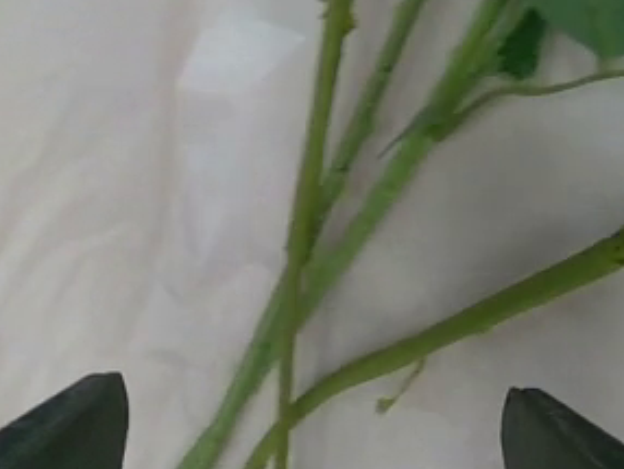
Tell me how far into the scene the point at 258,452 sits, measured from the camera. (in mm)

230 mm.

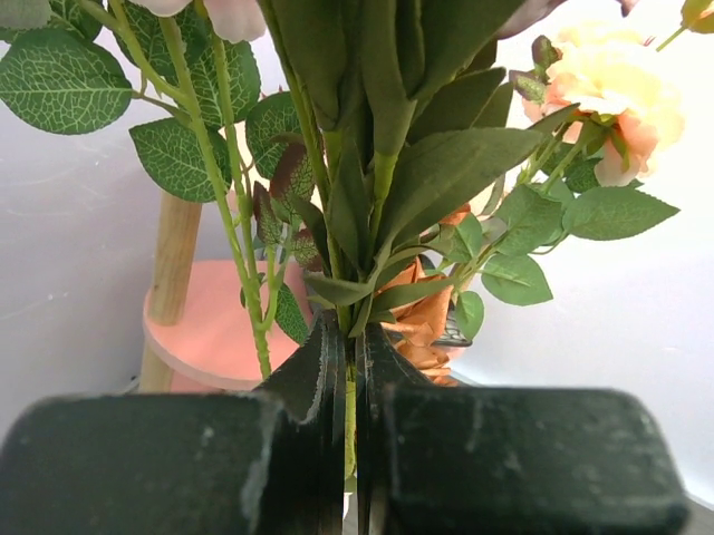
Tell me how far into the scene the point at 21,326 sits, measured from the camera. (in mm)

381 mm.

